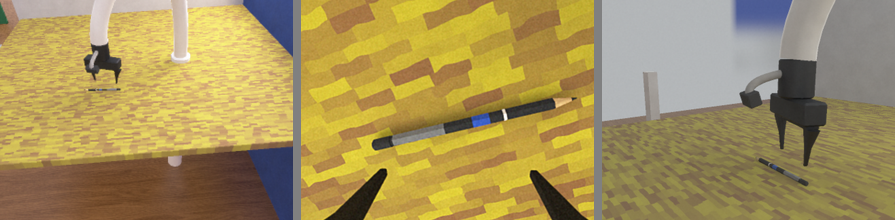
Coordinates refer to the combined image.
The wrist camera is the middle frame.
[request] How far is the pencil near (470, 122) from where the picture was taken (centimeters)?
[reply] Depth: 12.7 centimeters.
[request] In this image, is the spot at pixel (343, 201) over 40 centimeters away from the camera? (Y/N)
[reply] N
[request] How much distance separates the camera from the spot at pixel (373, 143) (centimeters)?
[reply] Estimated at 13.8 centimeters.
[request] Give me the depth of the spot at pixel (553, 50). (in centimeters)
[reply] Maybe 11.5 centimeters.
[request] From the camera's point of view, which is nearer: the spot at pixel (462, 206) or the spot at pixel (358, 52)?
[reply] It's the spot at pixel (358, 52).
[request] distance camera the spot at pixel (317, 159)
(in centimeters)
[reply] About 15.5 centimeters.
